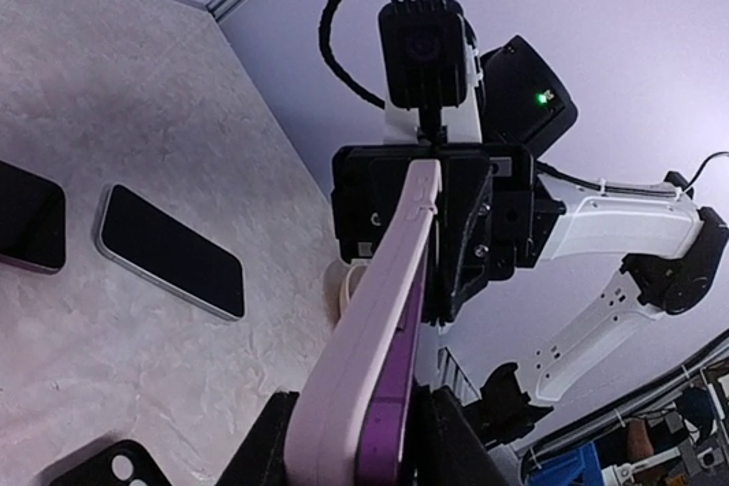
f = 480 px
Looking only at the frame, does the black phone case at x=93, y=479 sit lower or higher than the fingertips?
lower
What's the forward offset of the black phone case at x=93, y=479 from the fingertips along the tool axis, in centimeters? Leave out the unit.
4.5
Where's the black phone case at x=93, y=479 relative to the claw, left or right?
left
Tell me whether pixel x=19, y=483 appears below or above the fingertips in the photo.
below
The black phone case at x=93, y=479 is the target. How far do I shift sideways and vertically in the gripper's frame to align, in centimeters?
14.2 to the left; 15.2 down
